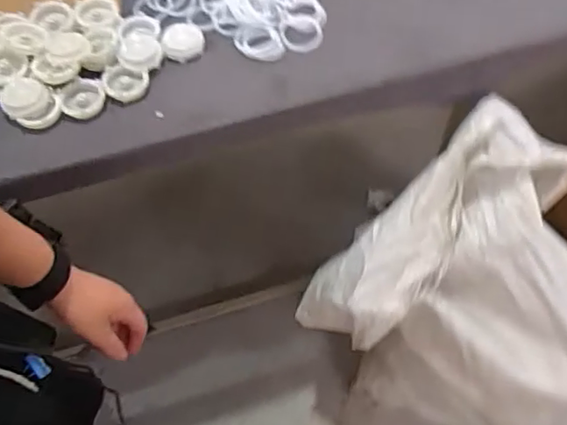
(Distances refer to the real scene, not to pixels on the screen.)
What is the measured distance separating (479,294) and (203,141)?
46.9 cm

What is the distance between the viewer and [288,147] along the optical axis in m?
1.55

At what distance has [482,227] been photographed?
2.806 feet

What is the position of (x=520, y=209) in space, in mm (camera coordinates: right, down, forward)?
(330, -4, 830)

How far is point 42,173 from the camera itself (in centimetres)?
73.2

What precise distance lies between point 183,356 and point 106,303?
77.7cm

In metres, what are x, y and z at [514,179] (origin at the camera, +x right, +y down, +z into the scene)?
(0.321, -0.046, 0.825)

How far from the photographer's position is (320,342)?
1321 millimetres

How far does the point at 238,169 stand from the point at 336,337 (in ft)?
1.67

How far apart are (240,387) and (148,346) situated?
0.22 meters

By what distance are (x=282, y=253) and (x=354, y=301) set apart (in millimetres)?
681

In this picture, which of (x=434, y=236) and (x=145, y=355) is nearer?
(x=434, y=236)

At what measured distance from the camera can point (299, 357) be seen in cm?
131.9

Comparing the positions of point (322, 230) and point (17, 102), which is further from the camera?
point (322, 230)

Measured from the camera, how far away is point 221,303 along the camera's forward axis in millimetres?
1369

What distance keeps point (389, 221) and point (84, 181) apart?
43.1 cm

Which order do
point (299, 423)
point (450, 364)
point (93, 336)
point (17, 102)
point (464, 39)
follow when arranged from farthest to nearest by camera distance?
1. point (299, 423)
2. point (450, 364)
3. point (464, 39)
4. point (17, 102)
5. point (93, 336)

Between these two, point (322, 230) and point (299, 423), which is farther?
point (322, 230)

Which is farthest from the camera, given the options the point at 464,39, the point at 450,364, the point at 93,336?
the point at 450,364

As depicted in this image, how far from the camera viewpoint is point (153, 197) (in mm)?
1507

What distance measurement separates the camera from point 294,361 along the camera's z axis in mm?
1318

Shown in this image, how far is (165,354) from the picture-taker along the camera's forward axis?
1.31 m

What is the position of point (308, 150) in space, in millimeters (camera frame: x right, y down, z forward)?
(64, -163, 1556)
